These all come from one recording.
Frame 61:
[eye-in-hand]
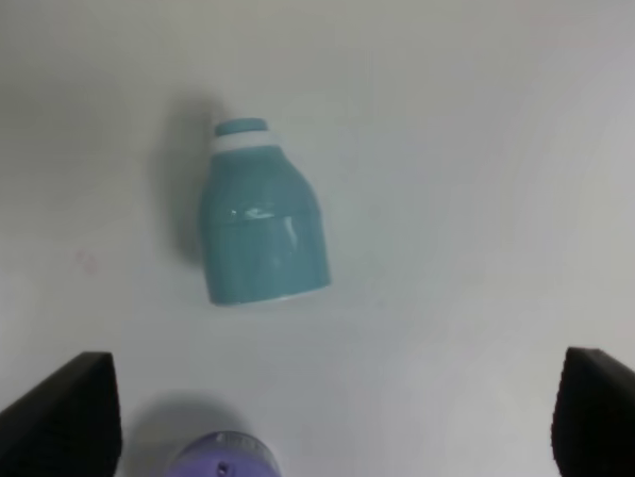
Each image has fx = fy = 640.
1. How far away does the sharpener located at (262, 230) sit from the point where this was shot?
28.2cm
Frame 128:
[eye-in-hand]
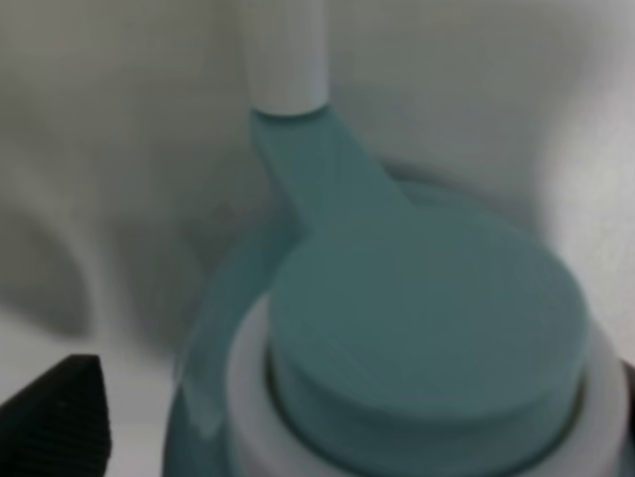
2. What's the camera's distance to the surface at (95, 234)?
11.4cm
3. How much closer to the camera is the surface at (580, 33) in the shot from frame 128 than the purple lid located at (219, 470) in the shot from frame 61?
22.4cm
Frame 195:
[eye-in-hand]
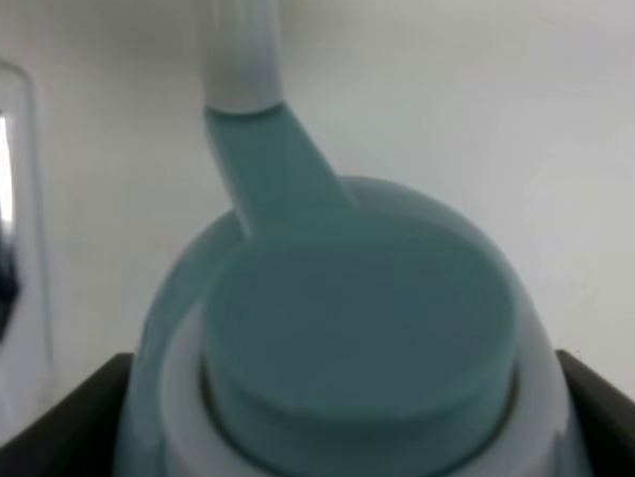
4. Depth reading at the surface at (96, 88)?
23.7cm
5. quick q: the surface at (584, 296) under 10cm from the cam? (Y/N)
N
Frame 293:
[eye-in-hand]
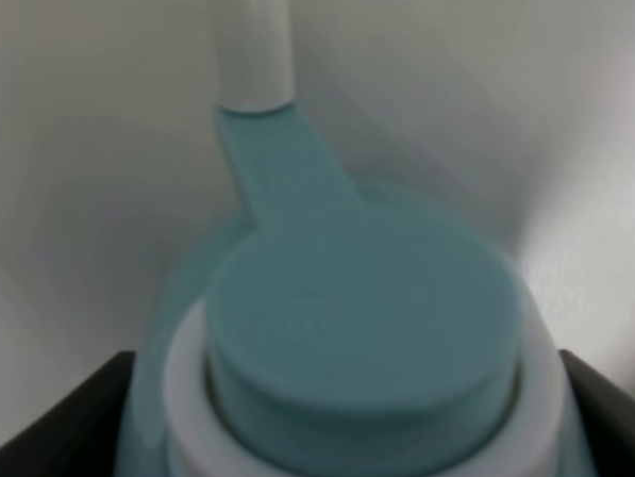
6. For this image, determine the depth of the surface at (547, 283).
13.0cm
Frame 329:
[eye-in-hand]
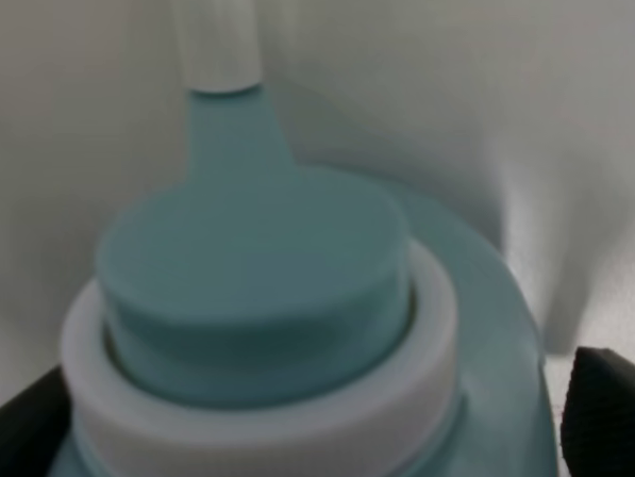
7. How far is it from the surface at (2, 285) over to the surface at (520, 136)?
10.6cm
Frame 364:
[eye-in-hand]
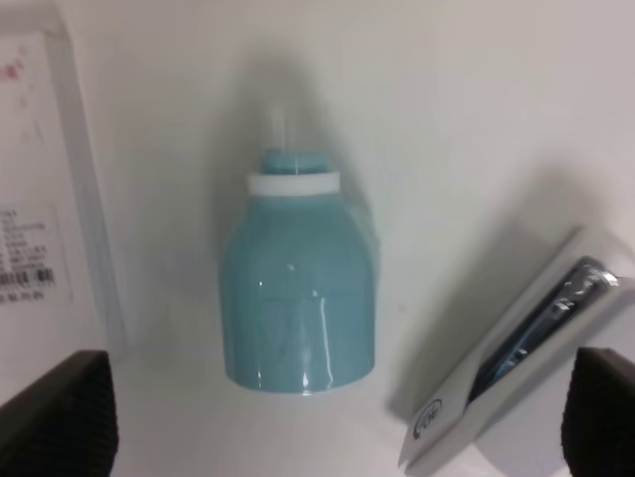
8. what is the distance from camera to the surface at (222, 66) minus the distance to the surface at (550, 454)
5.4cm
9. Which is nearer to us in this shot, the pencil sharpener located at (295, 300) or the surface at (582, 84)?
The pencil sharpener located at (295, 300)
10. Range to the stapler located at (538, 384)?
24.0cm
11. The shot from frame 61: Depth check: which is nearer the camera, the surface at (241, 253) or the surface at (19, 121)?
The surface at (241, 253)
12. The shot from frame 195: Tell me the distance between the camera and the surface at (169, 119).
23.9cm
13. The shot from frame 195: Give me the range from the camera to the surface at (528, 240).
24.4cm
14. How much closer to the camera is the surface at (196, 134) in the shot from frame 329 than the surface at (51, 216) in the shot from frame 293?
2.6cm
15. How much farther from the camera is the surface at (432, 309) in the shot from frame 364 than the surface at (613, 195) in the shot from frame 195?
7.0cm
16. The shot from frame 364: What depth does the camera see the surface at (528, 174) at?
28.9cm
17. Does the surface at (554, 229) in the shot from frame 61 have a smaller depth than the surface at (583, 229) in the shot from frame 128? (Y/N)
N
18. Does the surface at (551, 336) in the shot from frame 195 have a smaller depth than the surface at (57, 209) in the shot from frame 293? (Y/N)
N
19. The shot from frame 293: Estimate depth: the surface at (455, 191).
12.4cm
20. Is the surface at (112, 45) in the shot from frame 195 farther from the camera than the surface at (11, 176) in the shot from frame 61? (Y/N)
N
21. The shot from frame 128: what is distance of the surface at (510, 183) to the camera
10.7cm
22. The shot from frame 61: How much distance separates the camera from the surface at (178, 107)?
37.1cm
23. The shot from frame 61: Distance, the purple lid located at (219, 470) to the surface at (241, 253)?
11.3cm
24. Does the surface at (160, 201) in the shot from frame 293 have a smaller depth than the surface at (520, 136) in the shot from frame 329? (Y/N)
N
